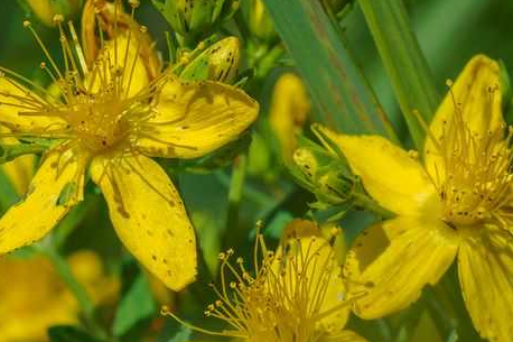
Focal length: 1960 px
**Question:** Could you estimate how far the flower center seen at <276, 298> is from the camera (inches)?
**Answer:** Somewhere near 5.4 inches.

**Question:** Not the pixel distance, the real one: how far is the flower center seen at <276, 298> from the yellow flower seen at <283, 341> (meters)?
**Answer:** That's roughly 0.003 meters.

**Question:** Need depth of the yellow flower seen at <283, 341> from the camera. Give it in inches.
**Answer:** Close to 5.4 inches.

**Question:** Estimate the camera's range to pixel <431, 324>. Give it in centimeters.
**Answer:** About 14.2 centimeters from the camera.

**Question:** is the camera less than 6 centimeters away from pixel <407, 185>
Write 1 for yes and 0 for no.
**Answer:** 0

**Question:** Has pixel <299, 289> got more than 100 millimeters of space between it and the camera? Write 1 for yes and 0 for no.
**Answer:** 1

